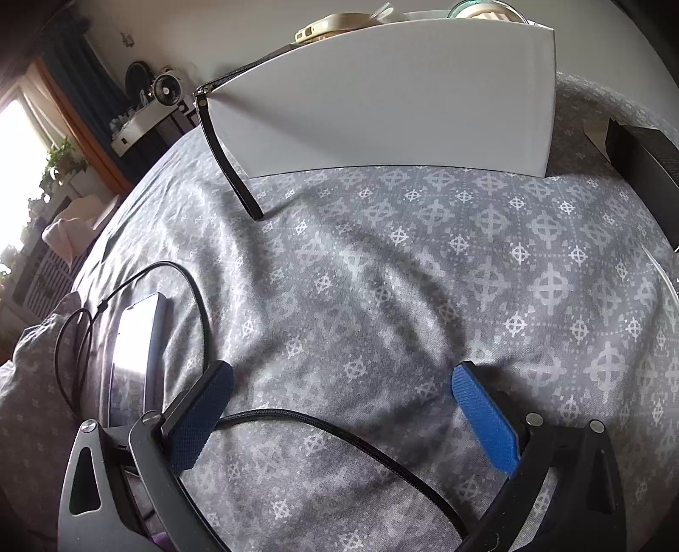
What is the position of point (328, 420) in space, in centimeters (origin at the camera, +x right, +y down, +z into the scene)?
(-0.7, 7.9, 14.0)

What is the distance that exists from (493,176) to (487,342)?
0.154m

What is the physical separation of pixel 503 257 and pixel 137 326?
33.0cm

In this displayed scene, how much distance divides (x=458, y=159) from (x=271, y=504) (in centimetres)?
30.6

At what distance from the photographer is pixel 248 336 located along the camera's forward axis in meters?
0.187

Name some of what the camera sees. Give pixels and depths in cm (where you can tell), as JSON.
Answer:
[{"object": "white box", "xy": [382, 98], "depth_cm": 17.3}, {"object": "black box", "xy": [645, 161]}, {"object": "black strap", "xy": [229, 166], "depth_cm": 24.2}, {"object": "black cable", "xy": [318, 424]}, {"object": "phone", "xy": [136, 339], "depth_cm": 19.8}]

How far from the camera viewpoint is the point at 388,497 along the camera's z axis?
0.345 feet

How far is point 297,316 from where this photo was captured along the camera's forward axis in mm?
184

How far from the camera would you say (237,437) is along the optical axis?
0.484ft

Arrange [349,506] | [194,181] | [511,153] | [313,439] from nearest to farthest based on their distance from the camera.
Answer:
[349,506] < [313,439] < [511,153] < [194,181]

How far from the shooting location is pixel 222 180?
0.295 meters

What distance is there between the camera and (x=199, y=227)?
251mm

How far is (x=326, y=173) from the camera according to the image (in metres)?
0.267

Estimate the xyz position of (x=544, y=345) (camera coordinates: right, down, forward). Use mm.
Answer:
(122, 35, 117)

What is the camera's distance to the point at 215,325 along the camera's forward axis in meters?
0.188

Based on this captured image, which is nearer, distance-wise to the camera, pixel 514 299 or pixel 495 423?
pixel 495 423

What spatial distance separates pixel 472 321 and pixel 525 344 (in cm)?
3.8

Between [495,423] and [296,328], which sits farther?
[296,328]
